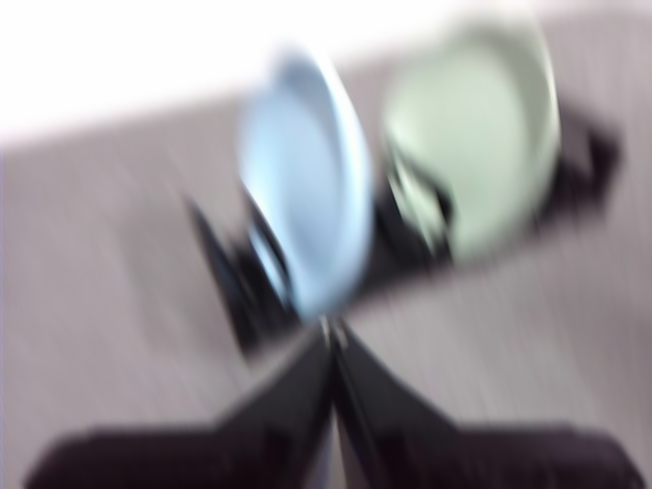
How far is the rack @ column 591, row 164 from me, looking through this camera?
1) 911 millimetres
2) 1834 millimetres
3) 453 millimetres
3) 453 millimetres
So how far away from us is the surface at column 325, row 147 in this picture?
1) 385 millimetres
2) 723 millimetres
1) 385 millimetres
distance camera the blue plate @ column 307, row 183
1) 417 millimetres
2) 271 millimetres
1) 417 millimetres
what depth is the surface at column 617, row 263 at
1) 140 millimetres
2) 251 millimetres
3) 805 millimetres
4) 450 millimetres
4) 450 millimetres
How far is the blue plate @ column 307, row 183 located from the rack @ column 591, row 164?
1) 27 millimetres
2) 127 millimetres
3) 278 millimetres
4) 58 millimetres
3) 278 millimetres
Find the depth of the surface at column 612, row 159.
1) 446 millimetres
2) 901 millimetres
1) 446 millimetres
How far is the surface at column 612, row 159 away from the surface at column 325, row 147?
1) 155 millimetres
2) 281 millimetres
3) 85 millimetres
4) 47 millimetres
2) 281 millimetres
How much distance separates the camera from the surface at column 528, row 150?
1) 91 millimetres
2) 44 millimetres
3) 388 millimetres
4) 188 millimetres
3) 388 millimetres
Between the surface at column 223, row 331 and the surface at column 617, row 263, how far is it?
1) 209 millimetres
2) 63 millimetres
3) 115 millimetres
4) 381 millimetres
4) 381 millimetres
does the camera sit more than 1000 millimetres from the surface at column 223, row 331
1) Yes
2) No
2) No
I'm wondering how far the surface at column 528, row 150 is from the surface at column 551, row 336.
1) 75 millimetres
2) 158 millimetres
2) 158 millimetres
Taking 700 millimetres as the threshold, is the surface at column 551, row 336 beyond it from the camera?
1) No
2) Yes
1) No
